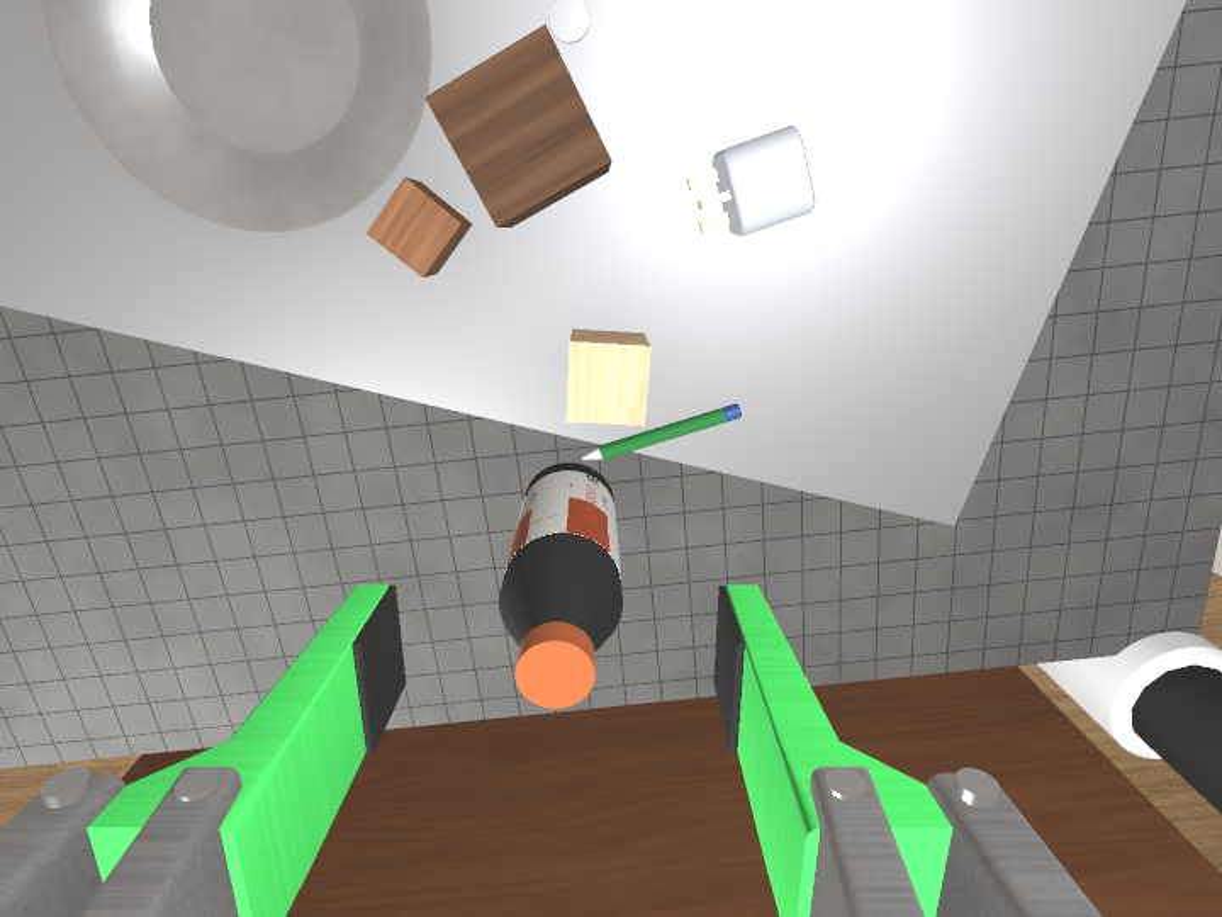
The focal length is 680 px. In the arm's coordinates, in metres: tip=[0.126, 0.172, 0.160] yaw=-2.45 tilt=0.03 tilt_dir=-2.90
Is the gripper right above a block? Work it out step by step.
Block: pixel (608, 377)
Going straight down, the gripper lands at: (579, 387)
Error right in the image ≈ 0.014 m
Error up in the image ≈ 0.005 m
Image right, in the arm's axes = (cos(yaw), sin(yaw)) = (cos(-2.45), sin(-2.45)) = (-0.770, -0.638)
Image up, in the arm's axes = (-sin(yaw), cos(yaw)) = (0.638, -0.770)
Move = error right × image right + error up × image up = 0.014 × (-0.770, -0.638) + 0.005 × (0.638, -0.770) = (-0.008, -0.013) m
Goal = tip + move = (0.126, 0.172) + (-0.008, -0.013) = (0.118, 0.159) m
Distance to move = √((-0.008)² + (-0.013)²) = 0.015 m
Lined up (within 0.02 m)? 0.015 < 0.02, so yes
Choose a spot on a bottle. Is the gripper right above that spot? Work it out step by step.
Bottle: pixel (562, 583)
Going straight down, the gripper lands at: (579, 387)
Error right in the image ≈ -0.006 m
Error up in the image ≈ -0.064 m
Image right, in the arm's axes = (cos(yaw), sin(yaw)) = (cos(-2.45), sin(-2.45)) = (-0.770, -0.638)
Image up, in the arm's axes = (-sin(yaw), cos(yaw)) = (0.638, -0.770)
Move = error right × image right + error up × image up = -0.006 × (-0.770, -0.638) + (-0.064) × (0.638, -0.770) = (-0.036, 0.053) m
Goal = tip + move = (0.126, 0.172) + (-0.036, 0.053) = (0.090, 0.225) m
Distance to move = √((-0.036)² + 0.053²) = 0.064 m
Lined up (within 0.02 m)? 0.064 ≥ 0.02, so no
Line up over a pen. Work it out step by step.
Pen: pixel (666, 432)
Going straight down, the gripper lands at: (579, 387)
Error right in the image ≈ 0.049 m
Error up in the image ≈ -0.035 m
Image right, in the arm's axes = (cos(yaw), sin(yaw)) = (cos(-2.45), sin(-2.45)) = (-0.770, -0.638)
Image up, in the arm's axes = (-sin(yaw), cos(yaw)) = (0.638, -0.770)
Move = error right × image right + error up × image up = 0.049 × (-0.770, -0.638) + (-0.035) × (0.638, -0.770) = (-0.060, -0.004) m
Goal = tip + move = (0.126, 0.172) + (-0.060, -0.004) = (0.066, 0.168) m
Distance to move = √((-0.060)² + (-0.004)²) = 0.060 m
Lined up before moving (within 0.02 m)? 0.060 ≥ 0.02, so no
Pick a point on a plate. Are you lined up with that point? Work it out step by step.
Plate: pixel (250, 99)
Going straight down, the gripper lands at: (579, 387)
Error right in the image ≈ -0.162 m
Error up in the image ≈ 0.137 m
Image right, in the arm's axes = (cos(yaw), sin(yaw)) = (cos(-2.45), sin(-2.45)) = (-0.770, -0.638)
Image up, in the arm's axes = (-sin(yaw), cos(yaw)) = (0.638, -0.770)
Move = error right × image right + error up × image up = -0.162 × (-0.770, -0.638) + 0.137 × (0.638, -0.770) = (0.212, -0.002) m
Goal = tip + move = (0.126, 0.172) + (0.212, -0.002) = (0.338, 0.170) m
Distance to move = √(0.212² + (-0.002)²) = 0.212 m
Lined up (within 0.02 m)? 0.212 ≥ 0.02, so no
